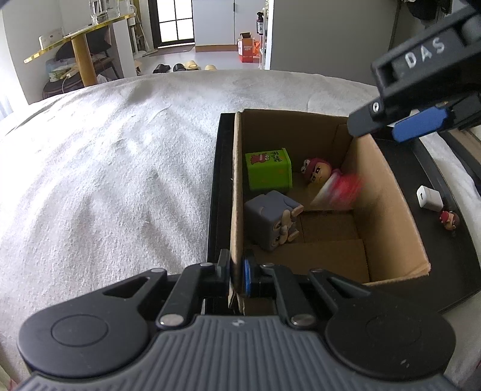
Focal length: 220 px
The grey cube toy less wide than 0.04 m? no
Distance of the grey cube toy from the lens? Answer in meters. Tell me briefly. About 0.189 m.
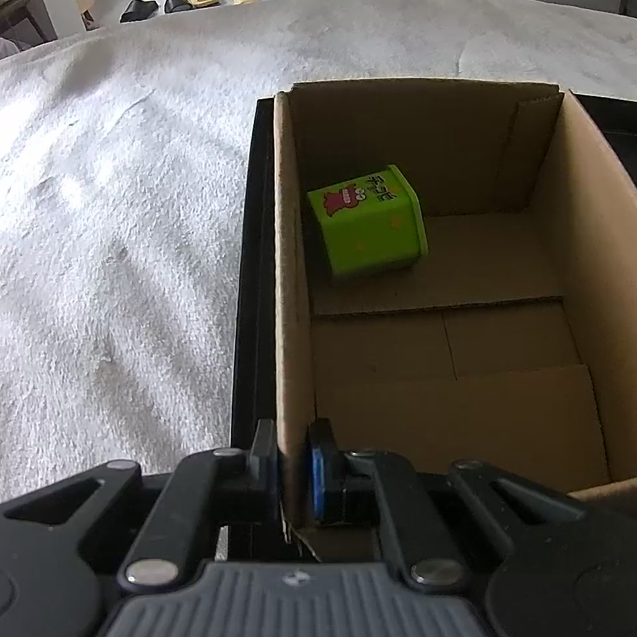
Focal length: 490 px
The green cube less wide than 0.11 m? yes
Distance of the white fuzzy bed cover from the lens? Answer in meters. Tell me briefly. About 0.362 m.
